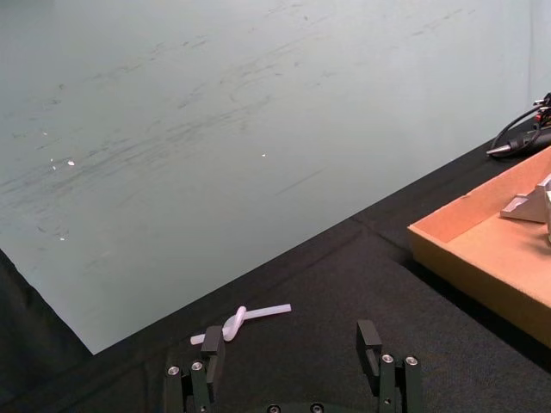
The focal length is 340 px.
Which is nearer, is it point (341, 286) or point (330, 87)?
point (341, 286)

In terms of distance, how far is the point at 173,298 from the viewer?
0.713 meters

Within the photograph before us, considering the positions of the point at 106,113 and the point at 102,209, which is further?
the point at 102,209

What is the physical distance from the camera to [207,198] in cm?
67.8

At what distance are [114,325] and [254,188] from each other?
0.400 m

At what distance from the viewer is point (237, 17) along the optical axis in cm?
60.6

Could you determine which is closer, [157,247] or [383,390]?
[383,390]

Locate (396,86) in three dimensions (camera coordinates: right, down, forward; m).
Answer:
(0.267, -0.257, 0.752)

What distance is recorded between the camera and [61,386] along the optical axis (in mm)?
357

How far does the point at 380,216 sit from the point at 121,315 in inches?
22.01

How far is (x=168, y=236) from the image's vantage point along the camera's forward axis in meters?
0.672

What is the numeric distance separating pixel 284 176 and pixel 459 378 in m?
0.540

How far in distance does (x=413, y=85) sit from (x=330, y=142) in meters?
0.240

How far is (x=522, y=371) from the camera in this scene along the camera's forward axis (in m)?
0.209

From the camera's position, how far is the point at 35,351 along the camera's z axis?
51.7 centimetres

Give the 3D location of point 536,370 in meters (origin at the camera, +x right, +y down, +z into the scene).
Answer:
(0.160, 0.104, 0.207)

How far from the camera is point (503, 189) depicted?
338 millimetres

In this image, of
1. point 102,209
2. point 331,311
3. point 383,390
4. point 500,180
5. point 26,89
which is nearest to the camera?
point 383,390

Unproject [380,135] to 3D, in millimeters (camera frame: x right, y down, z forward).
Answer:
(238, -151, 774)

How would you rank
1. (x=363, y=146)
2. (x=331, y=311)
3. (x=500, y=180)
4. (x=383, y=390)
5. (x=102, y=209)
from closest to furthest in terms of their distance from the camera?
1. (x=383, y=390)
2. (x=331, y=311)
3. (x=500, y=180)
4. (x=102, y=209)
5. (x=363, y=146)

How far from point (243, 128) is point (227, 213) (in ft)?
0.577

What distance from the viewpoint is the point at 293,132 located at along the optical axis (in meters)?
0.701

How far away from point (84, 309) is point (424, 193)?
646mm
